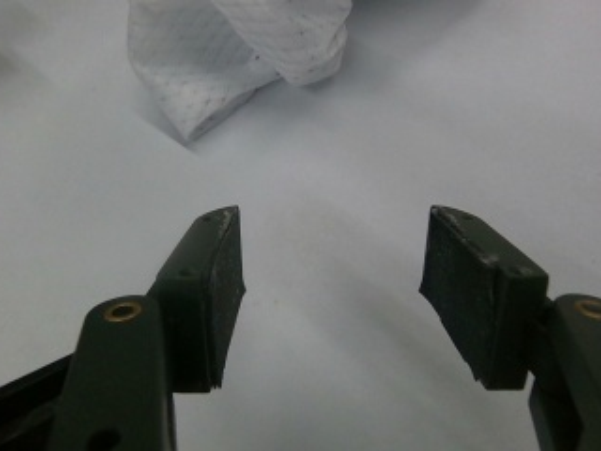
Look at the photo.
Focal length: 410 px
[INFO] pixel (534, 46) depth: 7.2 in
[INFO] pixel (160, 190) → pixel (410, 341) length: 4.9 in
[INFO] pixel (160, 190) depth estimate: 7.3 in
